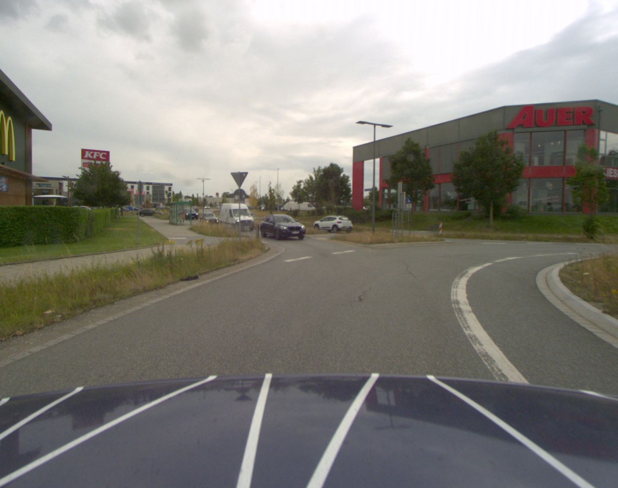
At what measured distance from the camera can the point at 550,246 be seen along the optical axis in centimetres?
1830

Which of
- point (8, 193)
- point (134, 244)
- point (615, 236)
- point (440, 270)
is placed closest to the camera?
point (440, 270)

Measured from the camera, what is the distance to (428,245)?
58.7ft

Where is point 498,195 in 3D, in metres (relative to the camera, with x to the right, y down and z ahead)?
(15.07, -4.07, 27.66)

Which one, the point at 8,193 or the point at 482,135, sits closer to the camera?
the point at 8,193

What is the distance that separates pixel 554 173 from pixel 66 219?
40.0 metres

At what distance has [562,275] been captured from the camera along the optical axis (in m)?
8.44

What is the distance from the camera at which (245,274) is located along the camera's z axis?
28.0 ft

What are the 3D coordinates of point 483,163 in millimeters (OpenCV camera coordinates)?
(13881, -6675, 27257)

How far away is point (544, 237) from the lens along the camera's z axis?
2238 cm

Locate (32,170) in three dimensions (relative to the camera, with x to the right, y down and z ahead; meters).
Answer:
(-23.80, -6.21, 23.71)

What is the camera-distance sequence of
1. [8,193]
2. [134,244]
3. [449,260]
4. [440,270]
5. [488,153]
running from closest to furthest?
1. [440,270]
2. [449,260]
3. [134,244]
4. [8,193]
5. [488,153]

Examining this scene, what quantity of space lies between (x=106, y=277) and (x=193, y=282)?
222 centimetres

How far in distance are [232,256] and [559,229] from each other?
27.2m

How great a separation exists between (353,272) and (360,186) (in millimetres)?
44662

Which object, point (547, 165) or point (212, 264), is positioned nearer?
point (212, 264)

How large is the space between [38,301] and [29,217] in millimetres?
9968

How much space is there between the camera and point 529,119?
107 feet

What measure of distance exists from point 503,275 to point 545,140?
42833mm

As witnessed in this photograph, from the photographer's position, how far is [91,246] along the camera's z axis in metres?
13.7

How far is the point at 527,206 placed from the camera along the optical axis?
3551 cm

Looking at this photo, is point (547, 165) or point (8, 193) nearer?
point (8, 193)

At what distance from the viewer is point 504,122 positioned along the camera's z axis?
33.2 m
